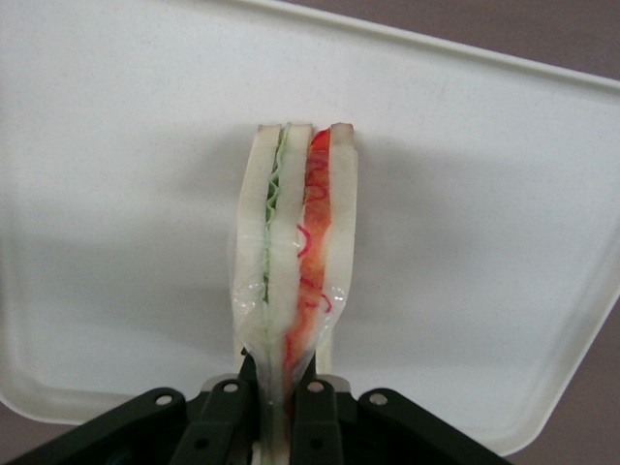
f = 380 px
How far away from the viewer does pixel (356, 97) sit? about 19.2 cm
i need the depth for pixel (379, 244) about 22.4 cm
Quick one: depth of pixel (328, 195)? about 16.1 cm
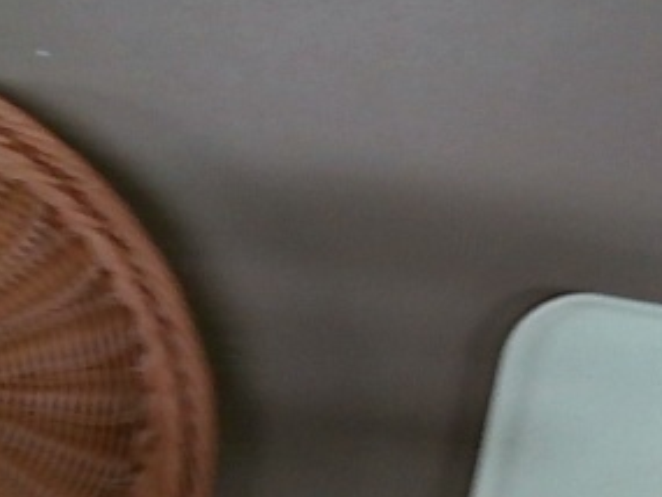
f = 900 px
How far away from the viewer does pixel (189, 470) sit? about 35.5 cm
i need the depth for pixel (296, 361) about 40.4 cm
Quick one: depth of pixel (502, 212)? about 38.6 cm
